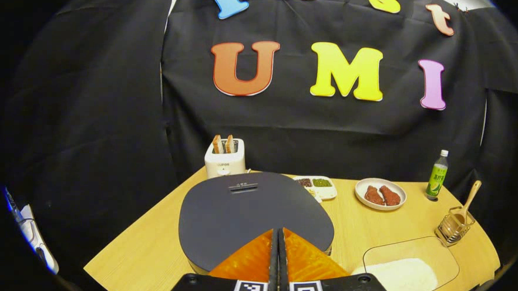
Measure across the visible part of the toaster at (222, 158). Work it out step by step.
Actual span ≈ 12.5 cm
Endpoints: (204, 161), (244, 155)
Apparent span = sqrt((244 - 204)^2 + (161 - 155)^2) = 40 px
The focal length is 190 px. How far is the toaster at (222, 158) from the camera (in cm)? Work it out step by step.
Depth = focal length * actual span / apparent span = 190 * 12.5 / 40 = 59.4 cm
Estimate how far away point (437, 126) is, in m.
0.75
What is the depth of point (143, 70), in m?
0.61
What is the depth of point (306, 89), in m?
0.81
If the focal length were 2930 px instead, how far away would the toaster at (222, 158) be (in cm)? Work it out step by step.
Depth = focal length * actual span / apparent span = 2930 * 12.5 / 40 = 915.6 cm
